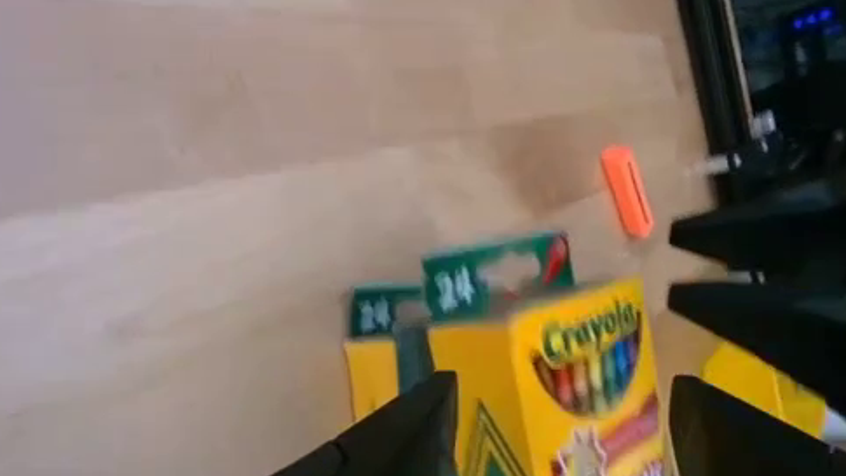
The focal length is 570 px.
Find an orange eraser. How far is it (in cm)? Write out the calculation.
Pixel: (618, 161)
Edge pixels: (614, 145), (640, 237)
Span in pixels = √((640 − 614)² + (237 − 145)²) = 96 px
Actual span ≈ 6.0 cm
Distance from the camera = focal length × actual span / span in pixels = 570 × 6.0 / 96 = 35.6 cm
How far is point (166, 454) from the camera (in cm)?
14.5
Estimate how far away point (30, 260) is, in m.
0.127
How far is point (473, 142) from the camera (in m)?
0.253
